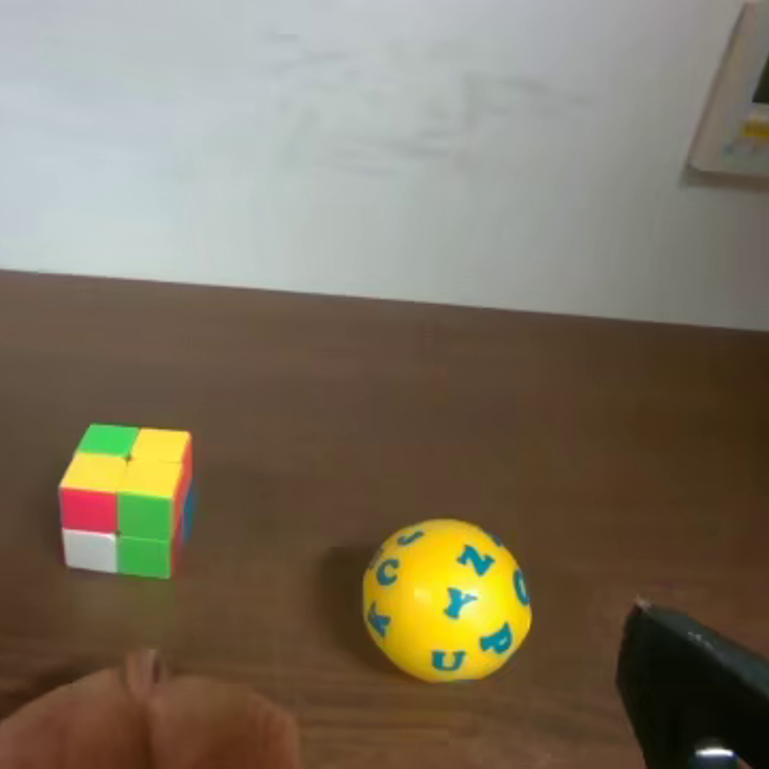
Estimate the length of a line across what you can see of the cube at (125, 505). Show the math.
Physical span ~ 6.6 cm
Edge pixels: (120, 570), (133, 427)
Span in pixels = sqrt((133 - 120)**2 + (570 - 427)**2) = 144 px
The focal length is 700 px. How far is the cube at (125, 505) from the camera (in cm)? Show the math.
Distance from the camera = focal length * physical span / span in pixels = 700 * 6.6 / 144 = 32.1 cm
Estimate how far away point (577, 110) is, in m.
0.55
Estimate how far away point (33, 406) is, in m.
0.43
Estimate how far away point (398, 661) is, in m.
0.27
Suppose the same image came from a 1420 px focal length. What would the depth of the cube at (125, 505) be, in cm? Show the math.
Distance from the camera = focal length * physical span / span in pixels = 1420 * 6.6 / 144 = 65.1 cm
